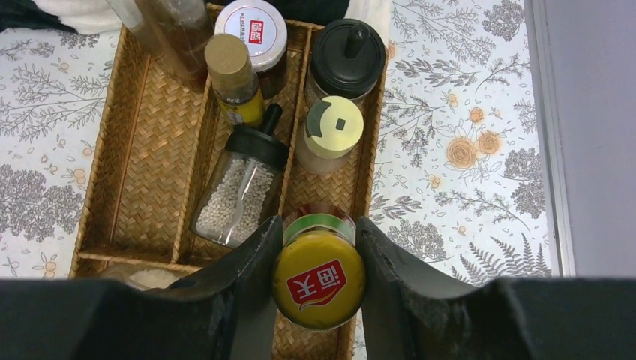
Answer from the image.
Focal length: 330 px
1. Tell me the distance from the camera to the point at <346, 117>.
268 millimeters
2. In terms of distance from the camera, by what margin does the point at <455, 250> exceed the point at <184, 28>?
134 millimeters
3. Which of the point at <297, 230> and the point at <267, 102> is at the greater distance from the camera?
The point at <267, 102>
